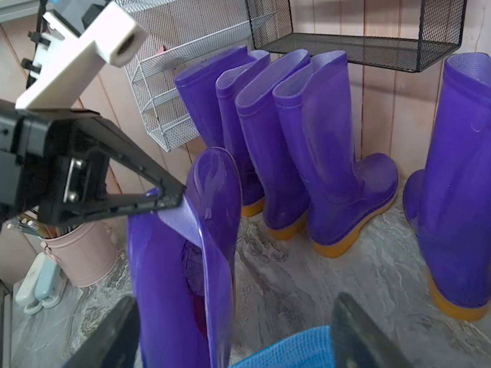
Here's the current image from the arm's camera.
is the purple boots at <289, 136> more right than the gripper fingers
Yes
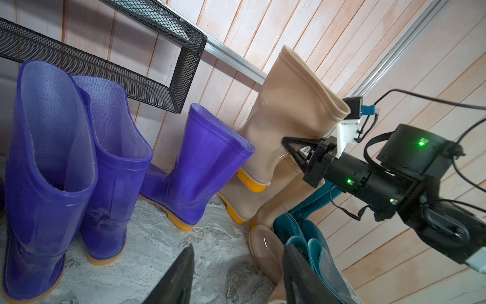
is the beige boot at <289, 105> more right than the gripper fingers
Yes
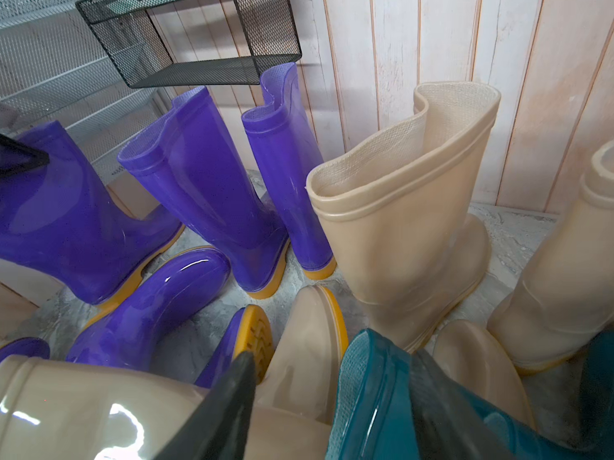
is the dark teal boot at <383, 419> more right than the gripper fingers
Yes
